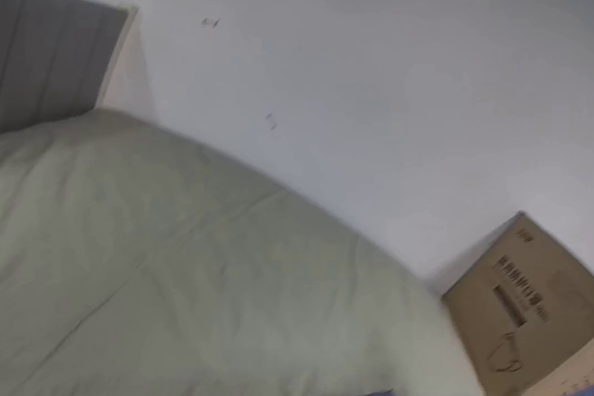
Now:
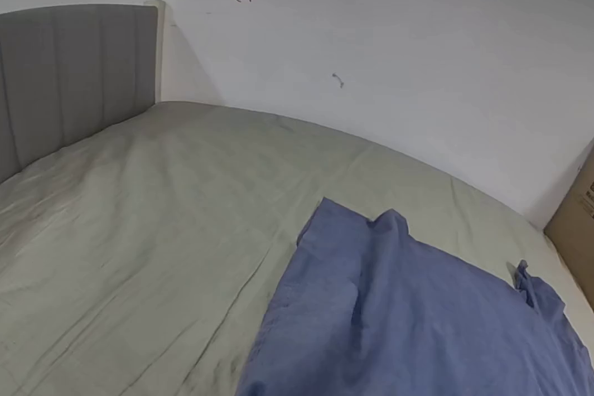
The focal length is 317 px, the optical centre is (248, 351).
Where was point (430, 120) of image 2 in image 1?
[350, 177]
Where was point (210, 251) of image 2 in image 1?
[71, 274]
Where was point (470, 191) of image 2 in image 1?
[373, 249]
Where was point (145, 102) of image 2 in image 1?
[84, 105]
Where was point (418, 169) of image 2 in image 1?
[324, 221]
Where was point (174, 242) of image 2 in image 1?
[42, 259]
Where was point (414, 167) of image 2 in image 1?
[320, 219]
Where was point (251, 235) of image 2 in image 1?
[116, 263]
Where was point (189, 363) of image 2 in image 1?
[18, 381]
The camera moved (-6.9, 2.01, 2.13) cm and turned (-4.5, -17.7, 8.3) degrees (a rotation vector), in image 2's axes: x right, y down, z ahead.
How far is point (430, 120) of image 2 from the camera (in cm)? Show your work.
Match in image 1: (350, 177)
Lens distortion: too large to triangulate
Depth by eye ≈ 71.0 cm
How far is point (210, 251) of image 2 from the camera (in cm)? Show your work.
Match in image 1: (71, 274)
Lens distortion: too large to triangulate
Depth by eye ≈ 35.2 cm
